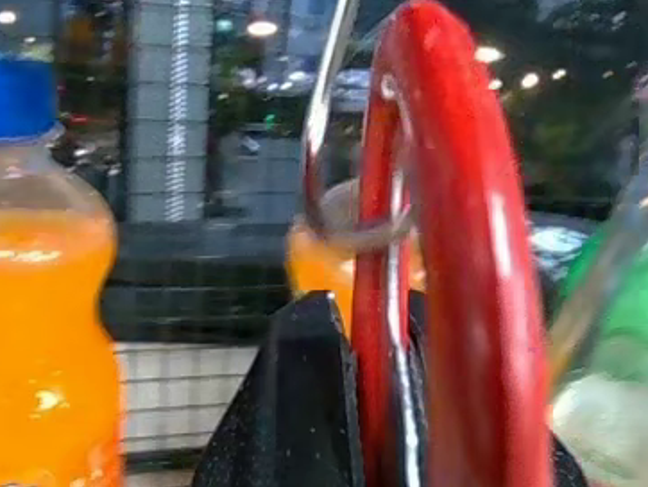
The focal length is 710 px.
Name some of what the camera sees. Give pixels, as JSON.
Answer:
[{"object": "red bottle opener", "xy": [450, 353]}]

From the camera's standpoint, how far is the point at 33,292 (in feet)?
0.563

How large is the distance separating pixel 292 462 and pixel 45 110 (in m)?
0.139

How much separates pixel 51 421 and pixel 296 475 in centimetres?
14.4

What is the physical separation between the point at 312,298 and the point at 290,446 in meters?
0.020

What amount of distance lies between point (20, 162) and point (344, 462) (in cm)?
13.9

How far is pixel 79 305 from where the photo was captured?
0.183 m

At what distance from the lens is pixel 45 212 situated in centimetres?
17.3

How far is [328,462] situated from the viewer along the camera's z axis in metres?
0.061

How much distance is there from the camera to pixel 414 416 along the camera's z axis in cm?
6.7

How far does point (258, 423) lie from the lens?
0.067 m

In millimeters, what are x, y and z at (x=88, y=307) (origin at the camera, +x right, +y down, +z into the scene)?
(-64, 17, 189)

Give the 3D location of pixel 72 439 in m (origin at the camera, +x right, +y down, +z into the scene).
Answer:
(-0.069, 0.054, 0.188)

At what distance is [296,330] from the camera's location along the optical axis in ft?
0.243

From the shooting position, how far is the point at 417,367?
71mm
